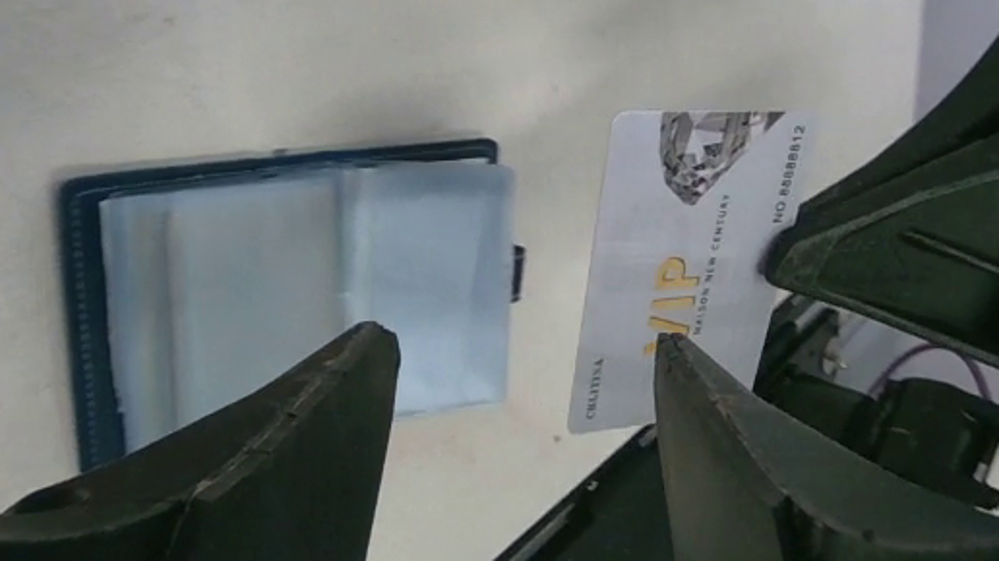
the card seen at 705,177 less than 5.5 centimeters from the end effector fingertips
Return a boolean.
False
